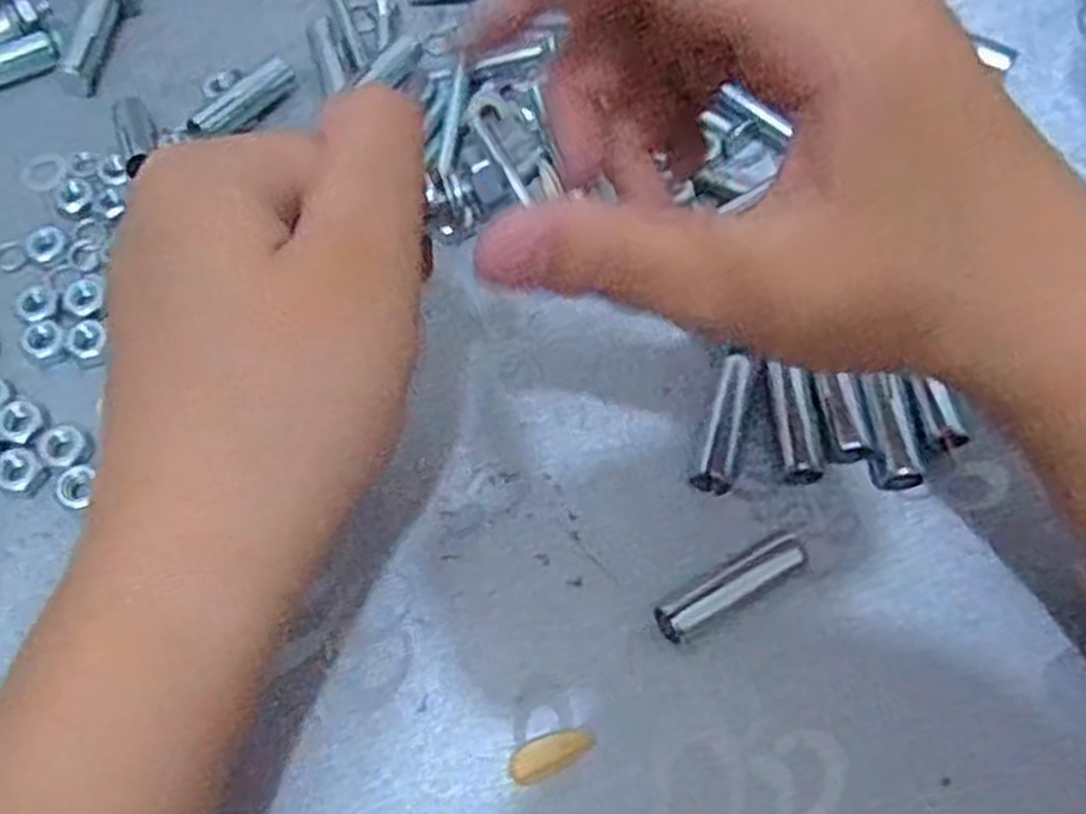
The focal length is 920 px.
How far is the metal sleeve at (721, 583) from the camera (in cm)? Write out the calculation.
Edges: (659, 630), (802, 542)
Real size ≈ 4.2 cm
Size in the image = sqrt((802 - 659)^2 + (630 - 542)^2) = 168 px
Distance from the camera = focal length * real size / size in the image = 920 * 4.2 / 168 = 23.0 cm
